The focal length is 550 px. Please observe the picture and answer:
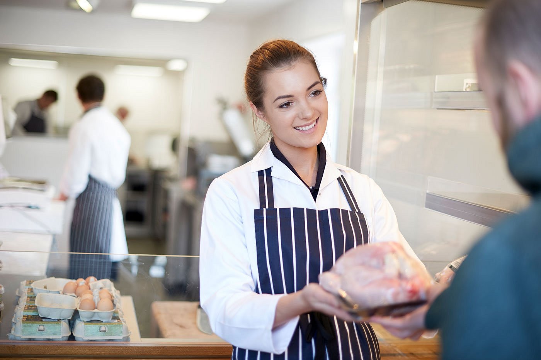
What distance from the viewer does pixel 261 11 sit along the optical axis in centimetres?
467

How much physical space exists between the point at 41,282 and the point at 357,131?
1.09 meters

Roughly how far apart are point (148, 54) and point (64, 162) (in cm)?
128

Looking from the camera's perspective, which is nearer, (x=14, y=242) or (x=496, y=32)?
(x=496, y=32)

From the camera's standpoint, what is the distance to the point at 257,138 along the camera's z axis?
5.01 ft

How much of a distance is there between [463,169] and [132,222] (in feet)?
15.8

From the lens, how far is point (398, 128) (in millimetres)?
1763

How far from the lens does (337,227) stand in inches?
46.8

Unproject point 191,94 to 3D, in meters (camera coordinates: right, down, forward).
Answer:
(-0.77, -0.82, 5.30)

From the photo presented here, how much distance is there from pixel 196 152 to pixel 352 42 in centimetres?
293

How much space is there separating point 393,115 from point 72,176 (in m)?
2.15

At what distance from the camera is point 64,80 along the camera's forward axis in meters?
5.21

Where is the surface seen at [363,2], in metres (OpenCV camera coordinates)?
(0.30, -0.57, 1.76)

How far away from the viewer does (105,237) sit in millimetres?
3463

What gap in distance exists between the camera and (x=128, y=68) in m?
5.46

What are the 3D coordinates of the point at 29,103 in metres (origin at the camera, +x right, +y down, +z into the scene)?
(-2.22, -0.71, 5.05)

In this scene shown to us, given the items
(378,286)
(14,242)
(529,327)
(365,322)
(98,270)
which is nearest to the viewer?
(529,327)

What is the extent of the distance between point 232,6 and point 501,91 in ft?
13.7

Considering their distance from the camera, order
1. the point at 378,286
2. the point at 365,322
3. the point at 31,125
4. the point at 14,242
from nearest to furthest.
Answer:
the point at 378,286, the point at 365,322, the point at 14,242, the point at 31,125

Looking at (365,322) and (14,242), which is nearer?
(365,322)

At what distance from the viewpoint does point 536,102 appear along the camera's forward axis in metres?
0.49

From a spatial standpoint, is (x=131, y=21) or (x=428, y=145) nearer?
(x=428, y=145)

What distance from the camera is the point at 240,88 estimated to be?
5.27 m
